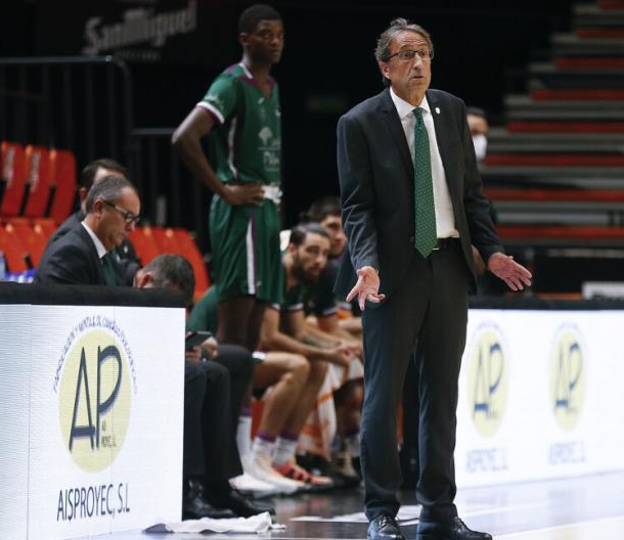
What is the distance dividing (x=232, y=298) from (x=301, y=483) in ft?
4.94

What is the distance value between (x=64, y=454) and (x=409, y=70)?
1767 mm

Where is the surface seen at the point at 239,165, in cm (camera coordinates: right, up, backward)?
(-32, 46, -1302)

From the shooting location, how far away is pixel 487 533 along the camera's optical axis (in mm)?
10336

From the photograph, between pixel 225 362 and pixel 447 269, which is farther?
pixel 225 362

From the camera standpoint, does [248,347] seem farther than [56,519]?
Yes

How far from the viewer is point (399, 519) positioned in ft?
39.0

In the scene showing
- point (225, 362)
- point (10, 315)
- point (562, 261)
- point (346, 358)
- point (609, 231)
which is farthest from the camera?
point (609, 231)

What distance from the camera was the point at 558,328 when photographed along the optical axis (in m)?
15.5

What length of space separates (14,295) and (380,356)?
4.43 ft

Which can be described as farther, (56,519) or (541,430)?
(541,430)

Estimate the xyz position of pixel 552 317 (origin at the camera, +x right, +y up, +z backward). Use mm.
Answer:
(1258, -248, -15409)

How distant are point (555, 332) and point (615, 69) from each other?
2008 cm

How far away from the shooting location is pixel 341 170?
10.3 metres

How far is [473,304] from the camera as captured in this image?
14158 mm

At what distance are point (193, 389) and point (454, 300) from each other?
1.65 metres

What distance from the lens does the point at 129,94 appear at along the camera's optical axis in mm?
21873

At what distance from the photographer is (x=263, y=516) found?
36.3ft

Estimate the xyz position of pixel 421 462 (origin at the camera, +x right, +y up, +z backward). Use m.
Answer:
(0.38, -0.66, -10.16)

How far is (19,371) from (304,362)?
5108 mm

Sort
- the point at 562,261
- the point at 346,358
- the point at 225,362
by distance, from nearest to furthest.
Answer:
the point at 225,362, the point at 346,358, the point at 562,261

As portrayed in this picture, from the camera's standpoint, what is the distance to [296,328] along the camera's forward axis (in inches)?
605

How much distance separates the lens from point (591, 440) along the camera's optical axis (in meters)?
16.1
